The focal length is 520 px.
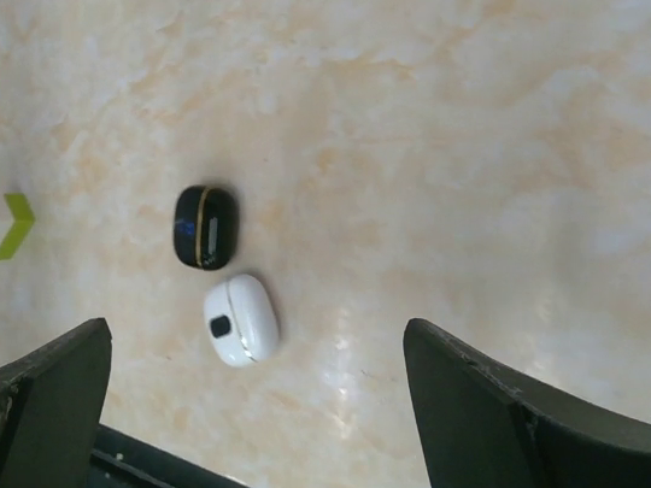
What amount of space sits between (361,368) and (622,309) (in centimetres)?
12.6

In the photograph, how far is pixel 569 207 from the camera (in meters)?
0.232

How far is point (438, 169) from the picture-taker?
26.0 cm

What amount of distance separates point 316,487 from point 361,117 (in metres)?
0.214

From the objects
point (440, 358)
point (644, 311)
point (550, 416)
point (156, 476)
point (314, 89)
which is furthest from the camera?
point (156, 476)

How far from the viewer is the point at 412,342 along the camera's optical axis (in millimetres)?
142

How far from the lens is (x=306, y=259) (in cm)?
30.1

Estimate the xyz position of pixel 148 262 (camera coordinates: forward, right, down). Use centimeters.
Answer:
(37.4, -13.1, 1.3)

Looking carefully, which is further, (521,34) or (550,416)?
(521,34)

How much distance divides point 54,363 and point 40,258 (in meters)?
0.407

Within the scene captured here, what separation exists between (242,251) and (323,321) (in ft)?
0.232

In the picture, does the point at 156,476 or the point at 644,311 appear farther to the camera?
the point at 156,476

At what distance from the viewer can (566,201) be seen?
23.3cm

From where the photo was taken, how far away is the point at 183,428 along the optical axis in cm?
36.3

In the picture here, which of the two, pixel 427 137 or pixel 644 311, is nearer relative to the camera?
pixel 644 311

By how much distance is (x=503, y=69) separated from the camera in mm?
243

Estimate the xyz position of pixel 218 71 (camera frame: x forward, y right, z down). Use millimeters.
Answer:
(330, -69, -110)

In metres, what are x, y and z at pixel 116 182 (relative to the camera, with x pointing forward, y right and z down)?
(0.390, -0.162, -0.048)

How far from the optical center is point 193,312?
0.352 metres

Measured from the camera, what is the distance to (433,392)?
0.410 feet

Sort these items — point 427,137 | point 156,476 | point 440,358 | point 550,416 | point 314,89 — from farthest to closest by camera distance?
point 156,476 > point 314,89 > point 427,137 > point 440,358 > point 550,416

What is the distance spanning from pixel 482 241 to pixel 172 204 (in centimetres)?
21.1

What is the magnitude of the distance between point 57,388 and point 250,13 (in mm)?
273
